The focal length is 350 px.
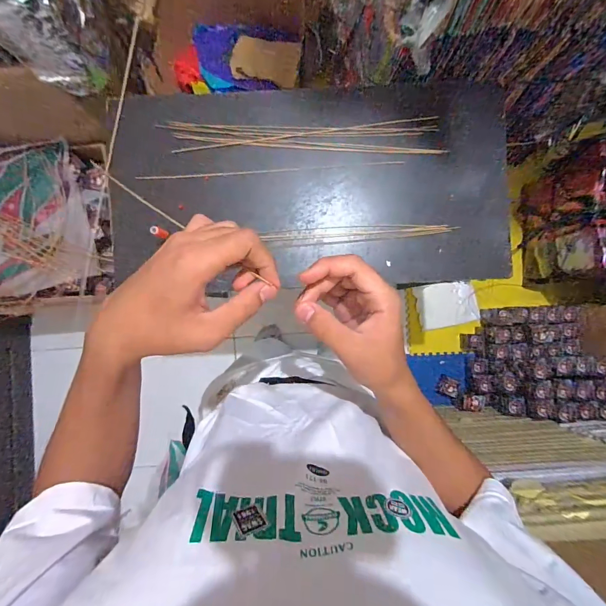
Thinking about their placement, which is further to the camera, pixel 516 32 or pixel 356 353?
pixel 516 32

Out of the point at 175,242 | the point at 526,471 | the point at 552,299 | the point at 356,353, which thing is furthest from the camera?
the point at 552,299

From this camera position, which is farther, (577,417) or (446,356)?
(446,356)

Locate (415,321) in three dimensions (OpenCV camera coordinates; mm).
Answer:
(456, 74, 1405)

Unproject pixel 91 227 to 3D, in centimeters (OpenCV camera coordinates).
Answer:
(-62.2, -22.3, 102.2)

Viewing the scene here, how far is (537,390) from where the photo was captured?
1164mm

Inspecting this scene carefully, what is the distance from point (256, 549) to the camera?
216mm

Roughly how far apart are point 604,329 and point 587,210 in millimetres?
399

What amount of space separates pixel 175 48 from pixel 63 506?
1373mm

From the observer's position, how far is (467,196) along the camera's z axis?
693 mm

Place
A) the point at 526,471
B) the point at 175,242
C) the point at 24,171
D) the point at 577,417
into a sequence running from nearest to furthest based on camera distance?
the point at 175,242
the point at 526,471
the point at 24,171
the point at 577,417

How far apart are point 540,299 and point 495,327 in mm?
202

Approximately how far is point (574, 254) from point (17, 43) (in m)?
1.518

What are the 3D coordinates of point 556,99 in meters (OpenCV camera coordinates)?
(0.702, -0.564, 0.963)

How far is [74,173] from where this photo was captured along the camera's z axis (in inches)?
37.90

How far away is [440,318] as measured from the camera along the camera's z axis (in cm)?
139.2

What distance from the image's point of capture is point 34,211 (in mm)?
938

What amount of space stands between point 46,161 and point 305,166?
75.3 cm

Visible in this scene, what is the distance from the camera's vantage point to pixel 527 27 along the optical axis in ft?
2.386

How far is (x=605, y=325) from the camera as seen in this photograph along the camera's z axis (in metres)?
1.157

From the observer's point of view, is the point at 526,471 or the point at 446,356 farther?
the point at 446,356

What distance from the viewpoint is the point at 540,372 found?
1.173 m

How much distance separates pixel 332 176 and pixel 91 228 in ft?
2.492
